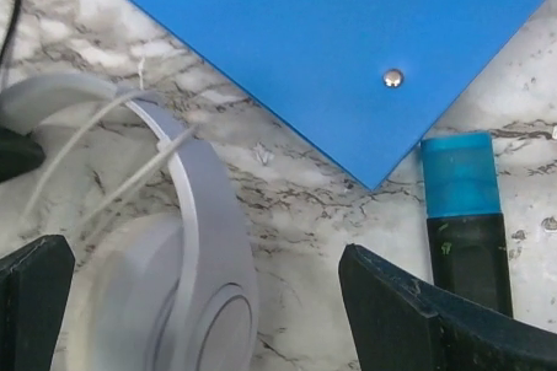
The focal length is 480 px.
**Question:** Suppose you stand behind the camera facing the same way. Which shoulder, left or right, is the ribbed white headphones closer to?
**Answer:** left

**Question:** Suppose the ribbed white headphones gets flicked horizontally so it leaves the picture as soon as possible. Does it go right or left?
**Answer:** left

